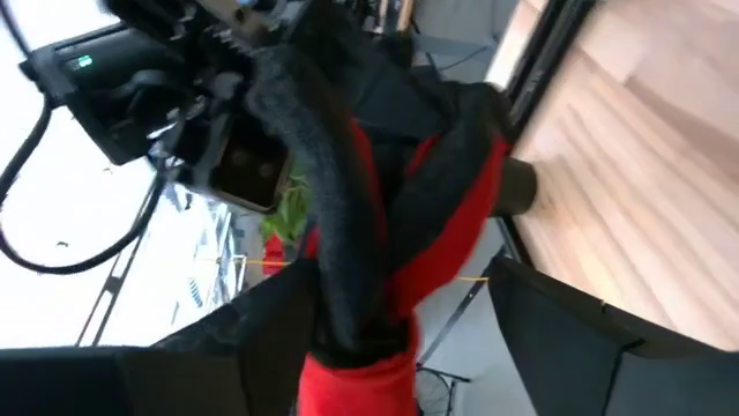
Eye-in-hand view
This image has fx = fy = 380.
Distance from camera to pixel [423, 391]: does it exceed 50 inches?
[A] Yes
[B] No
[A]
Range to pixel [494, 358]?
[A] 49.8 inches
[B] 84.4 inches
[B]
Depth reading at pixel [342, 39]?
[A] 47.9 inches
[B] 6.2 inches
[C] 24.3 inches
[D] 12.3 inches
[B]
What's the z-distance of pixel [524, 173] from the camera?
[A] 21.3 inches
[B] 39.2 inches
[A]
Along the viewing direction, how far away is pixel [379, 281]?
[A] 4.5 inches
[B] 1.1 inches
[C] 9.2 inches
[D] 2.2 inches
[A]
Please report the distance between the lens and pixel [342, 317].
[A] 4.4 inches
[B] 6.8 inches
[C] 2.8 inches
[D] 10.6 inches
[A]
